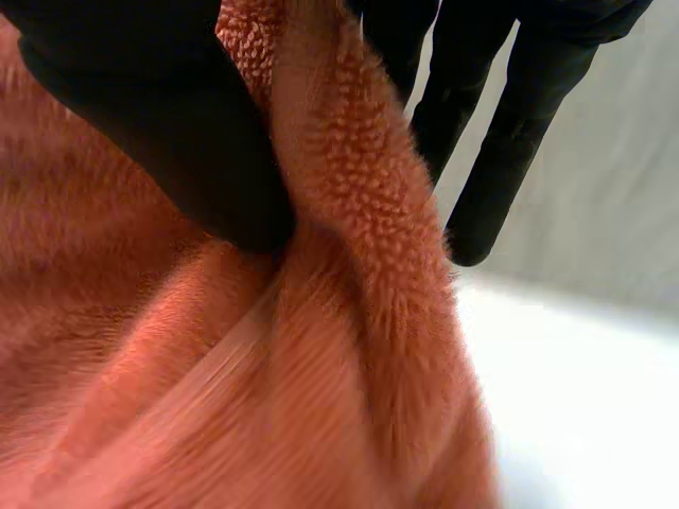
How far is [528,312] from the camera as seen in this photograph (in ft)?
1.58

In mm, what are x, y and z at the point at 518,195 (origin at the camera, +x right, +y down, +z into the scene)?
(227, -69, 518)

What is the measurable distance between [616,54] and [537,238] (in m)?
0.21

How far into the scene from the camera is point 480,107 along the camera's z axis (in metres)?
0.52

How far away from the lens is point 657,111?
0.42 metres

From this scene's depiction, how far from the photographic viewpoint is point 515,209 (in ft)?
1.72

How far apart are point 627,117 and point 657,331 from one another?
0.23 m

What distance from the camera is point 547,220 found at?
50.3 cm

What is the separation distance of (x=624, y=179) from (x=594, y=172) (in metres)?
0.03

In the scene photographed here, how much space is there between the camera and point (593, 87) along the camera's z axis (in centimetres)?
44.8

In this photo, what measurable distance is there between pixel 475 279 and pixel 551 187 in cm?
14.5

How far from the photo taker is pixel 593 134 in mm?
456

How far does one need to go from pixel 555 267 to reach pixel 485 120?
20.2 cm

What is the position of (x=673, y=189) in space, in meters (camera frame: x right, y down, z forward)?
(0.347, -0.064, 0.426)

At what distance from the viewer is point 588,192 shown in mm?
472

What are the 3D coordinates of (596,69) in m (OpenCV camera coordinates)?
(0.279, -0.195, 0.443)

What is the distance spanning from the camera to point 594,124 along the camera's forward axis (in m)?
0.45
